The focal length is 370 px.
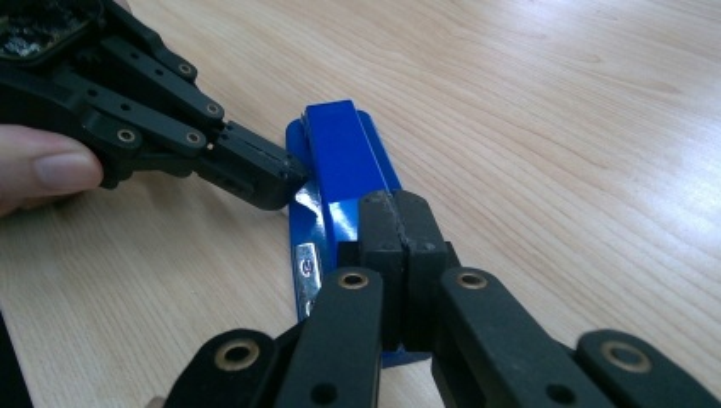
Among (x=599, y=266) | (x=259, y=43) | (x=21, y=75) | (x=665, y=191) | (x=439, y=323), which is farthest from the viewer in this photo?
(x=259, y=43)

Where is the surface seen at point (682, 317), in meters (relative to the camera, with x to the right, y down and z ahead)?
(0.128, 0.045, 0.145)

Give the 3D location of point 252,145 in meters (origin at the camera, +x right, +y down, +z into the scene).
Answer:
(-0.043, -0.024, 0.150)

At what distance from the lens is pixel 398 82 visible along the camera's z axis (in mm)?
242

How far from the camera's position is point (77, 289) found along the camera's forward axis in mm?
159

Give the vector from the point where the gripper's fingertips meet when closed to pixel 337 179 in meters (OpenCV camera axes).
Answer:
(-0.017, -0.016, 0.030)

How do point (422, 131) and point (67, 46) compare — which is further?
point (422, 131)

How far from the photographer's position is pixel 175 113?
14.8cm

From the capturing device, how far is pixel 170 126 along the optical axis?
0.133 m

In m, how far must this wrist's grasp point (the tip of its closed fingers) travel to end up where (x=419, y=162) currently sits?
0.094

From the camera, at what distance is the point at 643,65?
24.7cm

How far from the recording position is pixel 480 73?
0.245 metres

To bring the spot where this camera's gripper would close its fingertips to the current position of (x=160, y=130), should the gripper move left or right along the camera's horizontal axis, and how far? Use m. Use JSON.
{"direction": "left", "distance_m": 0.079}

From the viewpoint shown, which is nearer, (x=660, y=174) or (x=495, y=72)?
(x=660, y=174)

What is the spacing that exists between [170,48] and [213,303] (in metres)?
0.213

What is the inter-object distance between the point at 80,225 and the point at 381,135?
6.34 inches

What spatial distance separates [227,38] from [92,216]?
16.8 centimetres

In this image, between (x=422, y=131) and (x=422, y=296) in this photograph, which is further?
(x=422, y=131)

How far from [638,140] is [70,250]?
0.299 meters

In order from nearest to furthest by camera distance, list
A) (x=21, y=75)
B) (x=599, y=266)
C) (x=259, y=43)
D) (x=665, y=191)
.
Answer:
(x=21, y=75) → (x=599, y=266) → (x=665, y=191) → (x=259, y=43)

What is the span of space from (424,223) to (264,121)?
16.2 centimetres

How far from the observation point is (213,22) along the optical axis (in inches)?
11.61

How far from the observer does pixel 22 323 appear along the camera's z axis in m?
0.151

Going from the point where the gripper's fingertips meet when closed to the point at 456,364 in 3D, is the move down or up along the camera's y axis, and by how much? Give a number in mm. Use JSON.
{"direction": "down", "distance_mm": 23}

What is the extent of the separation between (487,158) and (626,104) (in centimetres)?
10.4

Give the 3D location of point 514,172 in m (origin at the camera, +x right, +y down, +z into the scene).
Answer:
(0.081, -0.016, 0.193)

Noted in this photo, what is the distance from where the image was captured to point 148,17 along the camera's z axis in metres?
0.303
